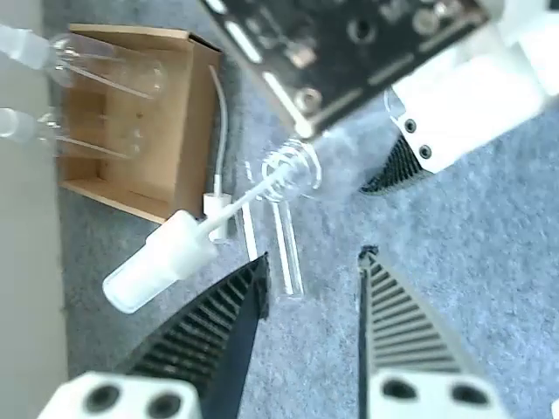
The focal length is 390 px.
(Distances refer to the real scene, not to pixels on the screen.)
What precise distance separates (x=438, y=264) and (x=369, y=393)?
210 mm

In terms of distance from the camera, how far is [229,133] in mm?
339

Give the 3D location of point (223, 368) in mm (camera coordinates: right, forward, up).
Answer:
(-13, 93, -37)

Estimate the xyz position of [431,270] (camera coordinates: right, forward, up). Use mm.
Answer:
(102, 266, -40)

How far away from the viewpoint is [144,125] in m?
0.386

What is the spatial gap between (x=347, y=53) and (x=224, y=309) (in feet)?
0.232

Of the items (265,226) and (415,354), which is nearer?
(415,354)

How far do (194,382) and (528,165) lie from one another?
0.759 feet

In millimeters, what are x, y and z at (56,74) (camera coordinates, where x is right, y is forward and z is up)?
(-166, 295, 102)

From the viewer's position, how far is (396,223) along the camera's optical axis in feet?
0.904

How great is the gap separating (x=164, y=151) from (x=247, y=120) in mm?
97

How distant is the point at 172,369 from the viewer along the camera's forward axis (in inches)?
3.36

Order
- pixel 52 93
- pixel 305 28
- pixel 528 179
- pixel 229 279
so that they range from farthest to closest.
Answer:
pixel 52 93 → pixel 528 179 → pixel 229 279 → pixel 305 28

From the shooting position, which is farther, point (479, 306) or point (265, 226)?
point (265, 226)

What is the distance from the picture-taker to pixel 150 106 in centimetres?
37.9

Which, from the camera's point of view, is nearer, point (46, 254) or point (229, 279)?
point (229, 279)

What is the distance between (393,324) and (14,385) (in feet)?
1.661

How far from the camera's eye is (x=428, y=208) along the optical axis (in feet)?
0.866

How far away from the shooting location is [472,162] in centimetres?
24.7

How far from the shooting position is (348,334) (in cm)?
30.2

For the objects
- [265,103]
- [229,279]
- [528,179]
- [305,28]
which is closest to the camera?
[305,28]

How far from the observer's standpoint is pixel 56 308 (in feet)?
1.584

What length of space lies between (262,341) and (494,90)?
0.934 ft
